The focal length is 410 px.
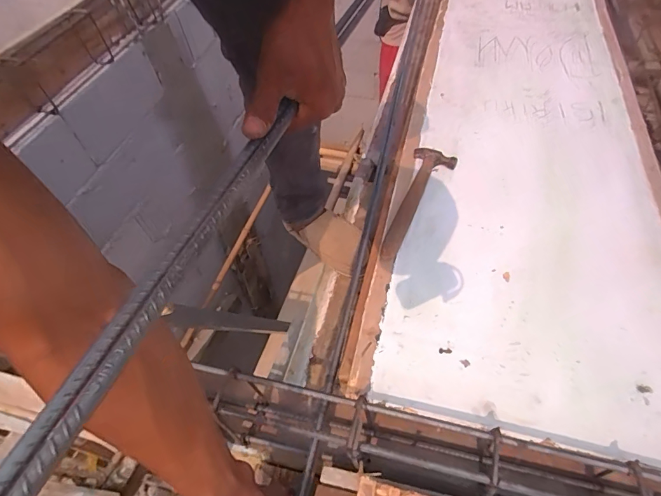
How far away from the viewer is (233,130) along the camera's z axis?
199.8 cm

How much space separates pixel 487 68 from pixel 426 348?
0.82m

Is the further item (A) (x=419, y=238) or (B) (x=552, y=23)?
(B) (x=552, y=23)

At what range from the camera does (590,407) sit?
0.53 metres

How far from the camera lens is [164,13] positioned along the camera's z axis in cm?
146.1

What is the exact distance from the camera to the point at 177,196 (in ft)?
5.55

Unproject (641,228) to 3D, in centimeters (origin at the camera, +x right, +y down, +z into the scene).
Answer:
(57.2, -3.5, 68.9)

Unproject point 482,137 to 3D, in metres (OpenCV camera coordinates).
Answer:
(0.345, -0.250, 0.886)

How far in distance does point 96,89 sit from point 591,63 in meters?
1.45

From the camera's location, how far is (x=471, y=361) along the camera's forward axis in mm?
592

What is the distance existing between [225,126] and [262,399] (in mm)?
1570

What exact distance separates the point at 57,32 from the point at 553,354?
1.48 m

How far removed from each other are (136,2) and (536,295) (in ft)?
4.89

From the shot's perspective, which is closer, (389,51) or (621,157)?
(621,157)

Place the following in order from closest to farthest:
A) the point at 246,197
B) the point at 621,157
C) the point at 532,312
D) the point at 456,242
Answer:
the point at 532,312 → the point at 456,242 → the point at 621,157 → the point at 246,197

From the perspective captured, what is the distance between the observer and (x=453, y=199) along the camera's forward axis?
0.78 metres

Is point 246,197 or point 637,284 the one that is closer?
point 637,284

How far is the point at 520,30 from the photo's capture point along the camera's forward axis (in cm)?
114.6

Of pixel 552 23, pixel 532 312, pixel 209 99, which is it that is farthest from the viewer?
pixel 209 99

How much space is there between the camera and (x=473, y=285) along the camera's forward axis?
0.67 m

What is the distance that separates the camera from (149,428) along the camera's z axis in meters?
0.35

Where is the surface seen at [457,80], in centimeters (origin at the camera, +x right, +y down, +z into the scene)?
(33.5, -43.8, 103.4)

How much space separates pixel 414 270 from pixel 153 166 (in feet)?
3.95
